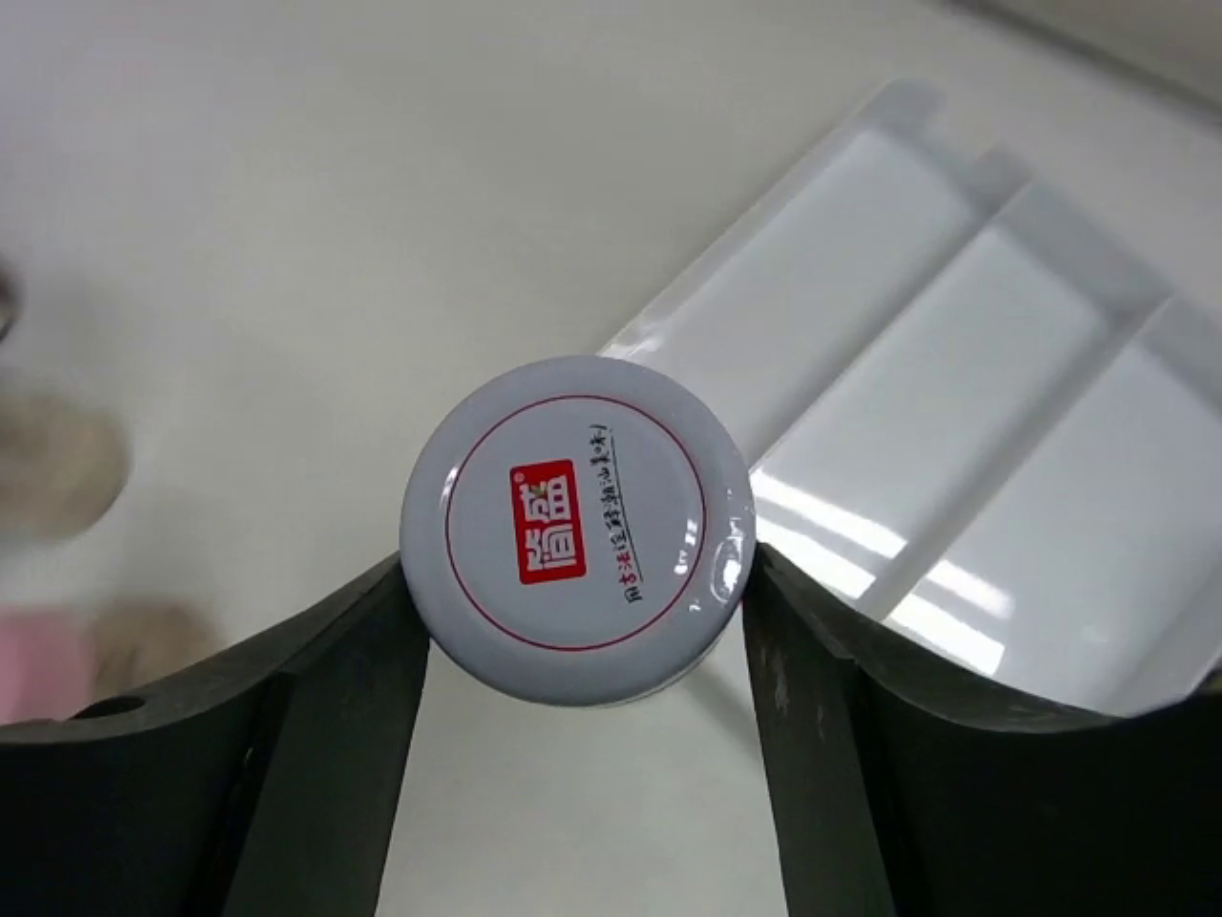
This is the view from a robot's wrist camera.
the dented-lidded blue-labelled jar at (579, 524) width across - 0.059 m
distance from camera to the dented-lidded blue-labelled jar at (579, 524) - 0.125 m
